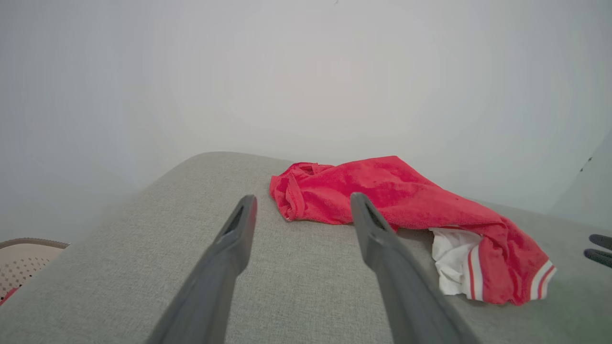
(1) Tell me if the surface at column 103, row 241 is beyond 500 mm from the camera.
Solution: No.
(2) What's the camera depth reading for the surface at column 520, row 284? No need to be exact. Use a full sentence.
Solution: The surface at column 520, row 284 is at a depth of 252 mm.
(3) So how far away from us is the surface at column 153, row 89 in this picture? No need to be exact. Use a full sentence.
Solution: From the lens, the surface at column 153, row 89 is about 617 mm away.
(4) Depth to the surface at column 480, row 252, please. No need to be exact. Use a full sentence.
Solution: From the lens, the surface at column 480, row 252 is about 261 mm away.
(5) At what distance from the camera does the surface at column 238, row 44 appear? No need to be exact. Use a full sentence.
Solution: From the viewpoint of this photo, the surface at column 238, row 44 is 559 mm away.
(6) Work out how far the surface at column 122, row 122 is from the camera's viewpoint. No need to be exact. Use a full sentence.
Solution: Along the camera's viewing axis, the surface at column 122, row 122 is 657 mm out.
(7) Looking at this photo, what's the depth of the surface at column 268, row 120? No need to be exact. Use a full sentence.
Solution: Relative to the camera, the surface at column 268, row 120 sits at a depth of 637 mm.
